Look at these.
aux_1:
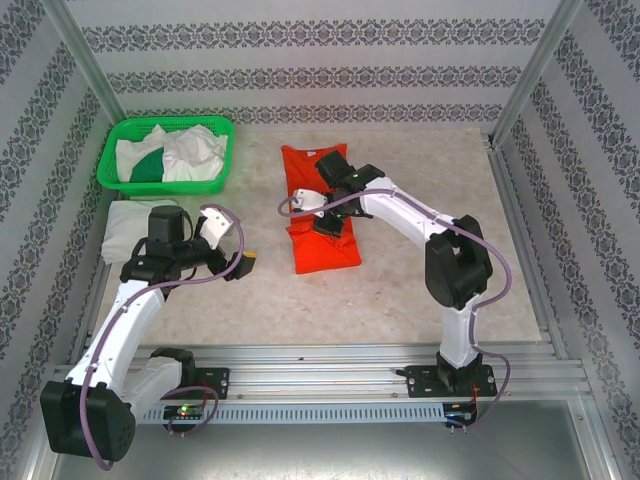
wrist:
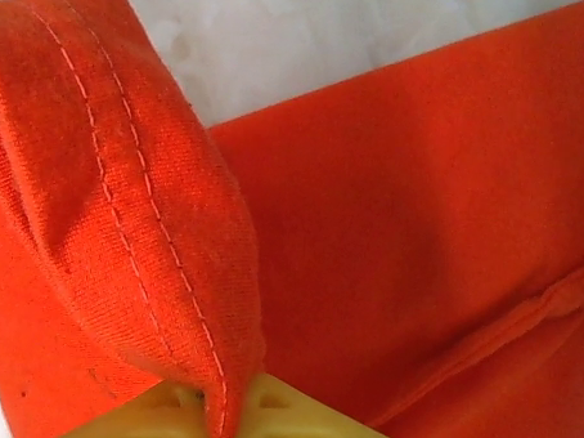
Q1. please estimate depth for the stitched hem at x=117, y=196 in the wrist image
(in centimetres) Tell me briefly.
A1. Roughly 6.7 centimeters.

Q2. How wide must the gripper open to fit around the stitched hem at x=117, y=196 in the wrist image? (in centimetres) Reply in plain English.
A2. The stitched hem at x=117, y=196 in the wrist image: about 2.9 centimeters.

